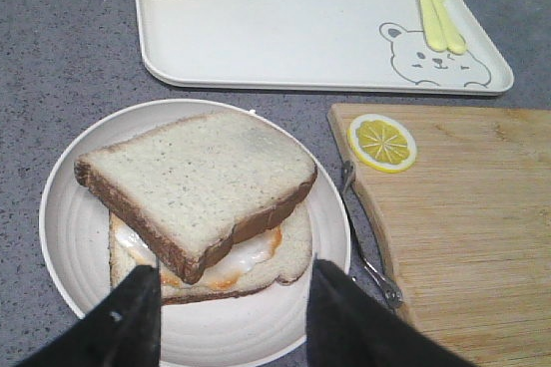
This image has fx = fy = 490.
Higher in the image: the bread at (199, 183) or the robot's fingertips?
The bread at (199, 183) is higher in the image.
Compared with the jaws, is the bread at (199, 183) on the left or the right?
Left, as far as I can tell.
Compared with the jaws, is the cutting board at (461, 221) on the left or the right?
Right, as far as I can tell.
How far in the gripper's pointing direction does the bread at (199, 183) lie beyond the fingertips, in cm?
18.2 cm ahead.
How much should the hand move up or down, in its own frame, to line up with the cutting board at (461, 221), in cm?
Shift 8.8 cm down.
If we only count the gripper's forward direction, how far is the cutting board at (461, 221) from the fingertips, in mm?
Around 240 mm to go.
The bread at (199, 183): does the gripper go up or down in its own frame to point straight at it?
You'd move down.
